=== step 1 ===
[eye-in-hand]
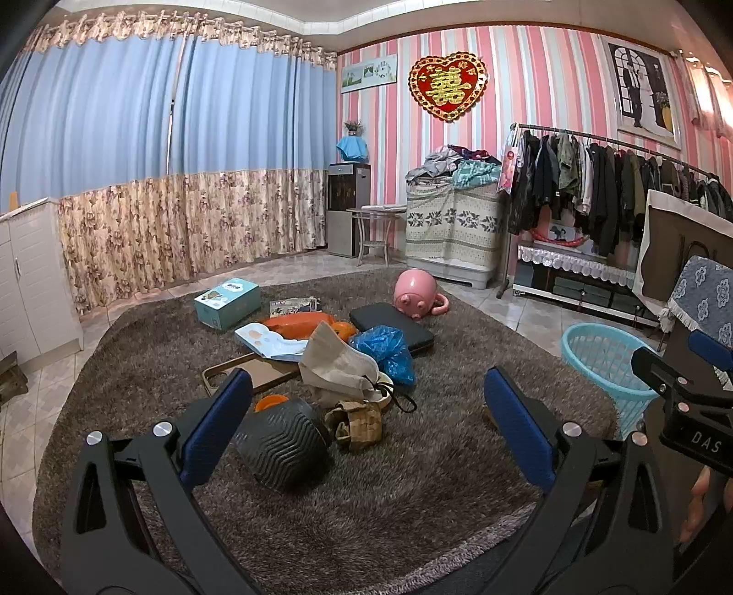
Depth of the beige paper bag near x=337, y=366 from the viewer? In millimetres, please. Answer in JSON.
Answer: {"answer_mm": 270}
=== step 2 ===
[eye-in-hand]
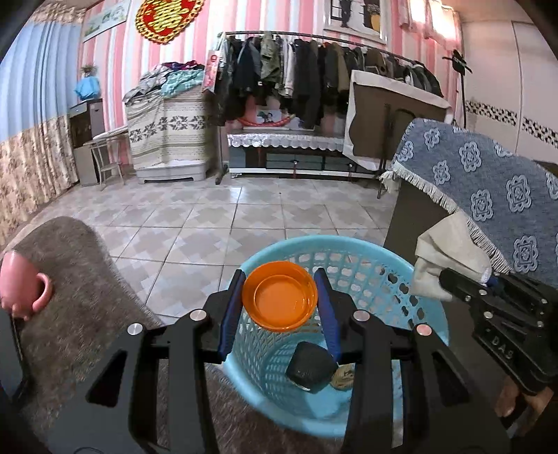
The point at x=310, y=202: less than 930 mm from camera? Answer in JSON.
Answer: {"answer": false}
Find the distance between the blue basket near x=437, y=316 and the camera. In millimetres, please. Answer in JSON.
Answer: {"answer_mm": 178}
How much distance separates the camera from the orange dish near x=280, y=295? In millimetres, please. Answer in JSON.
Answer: {"answer_mm": 113}
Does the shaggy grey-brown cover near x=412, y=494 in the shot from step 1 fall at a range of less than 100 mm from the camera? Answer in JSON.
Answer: {"answer": false}
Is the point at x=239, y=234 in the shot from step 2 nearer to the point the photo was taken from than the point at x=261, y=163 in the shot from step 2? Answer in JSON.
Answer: {"answer": true}
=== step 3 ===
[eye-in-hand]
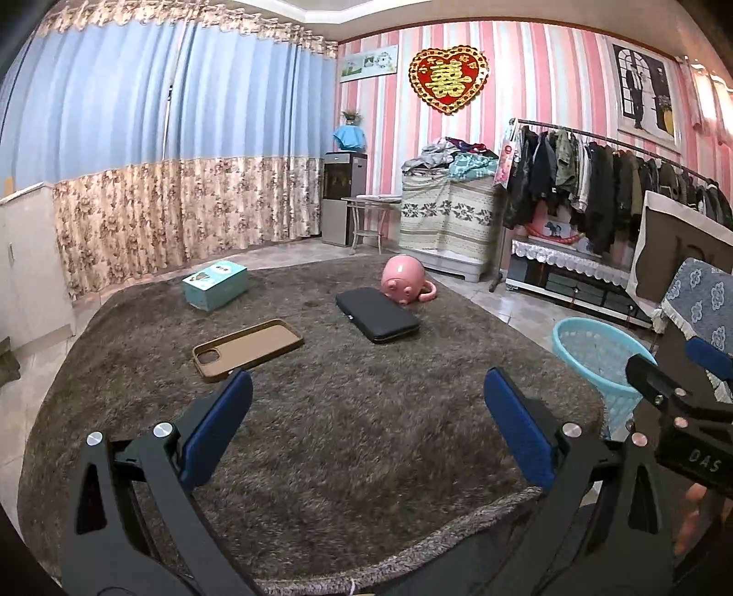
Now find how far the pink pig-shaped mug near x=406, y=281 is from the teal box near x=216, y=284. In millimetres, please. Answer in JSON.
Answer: {"answer_mm": 322}
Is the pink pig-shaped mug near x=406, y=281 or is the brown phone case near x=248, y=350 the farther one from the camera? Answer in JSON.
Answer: {"answer": "pink pig-shaped mug"}
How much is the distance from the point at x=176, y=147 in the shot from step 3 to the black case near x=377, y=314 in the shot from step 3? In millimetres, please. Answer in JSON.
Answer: {"answer_mm": 2339}
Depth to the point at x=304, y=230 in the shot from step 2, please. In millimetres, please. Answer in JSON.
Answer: {"answer_mm": 1211}
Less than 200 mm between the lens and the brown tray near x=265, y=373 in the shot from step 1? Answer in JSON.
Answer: {"answer": false}
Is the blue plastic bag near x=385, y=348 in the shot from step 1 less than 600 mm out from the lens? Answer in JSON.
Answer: {"answer": true}
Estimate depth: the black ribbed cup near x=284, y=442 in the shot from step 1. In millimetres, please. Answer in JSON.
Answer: {"answer_mm": 189}
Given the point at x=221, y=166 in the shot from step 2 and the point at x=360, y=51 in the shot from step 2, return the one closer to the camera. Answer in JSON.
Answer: {"answer": "point at x=360, y=51 in the shot from step 2"}
